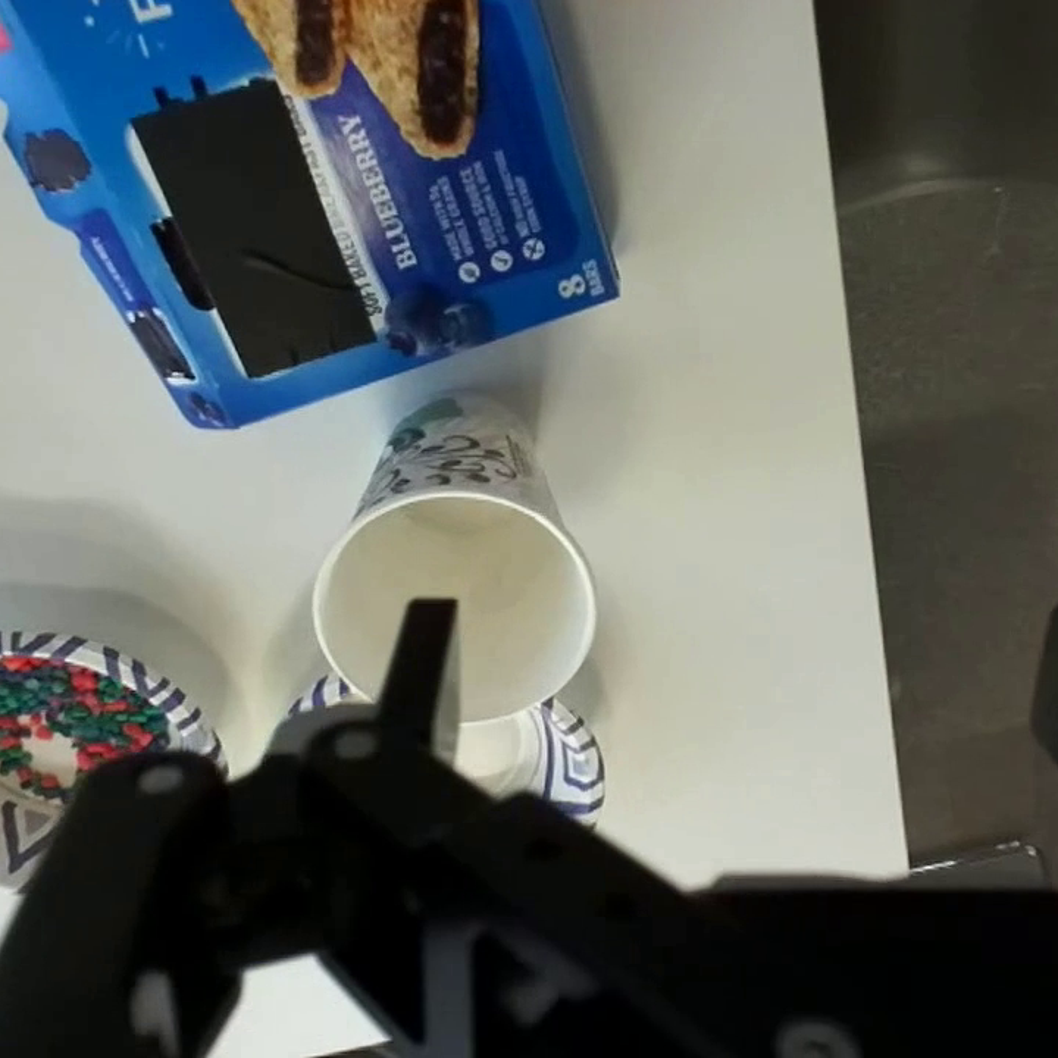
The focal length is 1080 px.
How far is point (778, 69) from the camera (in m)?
0.375
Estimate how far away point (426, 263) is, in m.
0.355
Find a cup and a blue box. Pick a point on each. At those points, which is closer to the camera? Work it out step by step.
Cup: at (459, 538), depth ≈ 45.2 cm
Blue box: at (381, 237), depth ≈ 35.0 cm
Compare the depths: 35.0 < 45.2
Closer to the camera: blue box
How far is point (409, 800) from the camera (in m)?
0.106
